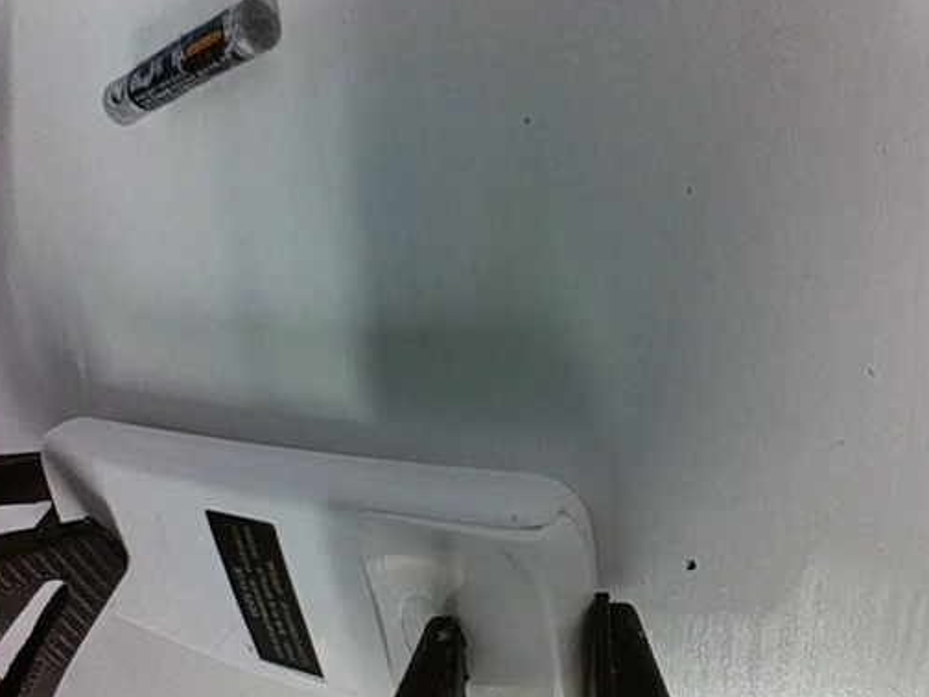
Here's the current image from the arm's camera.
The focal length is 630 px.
In this shot, the vertical image direction of the black label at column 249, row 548 with respect to the battery is down.
Answer: to be horizontally centred in the photo, the black label moves right.
The battery is out of line with the gripper, and to fix that it must be moved in the image to the right.
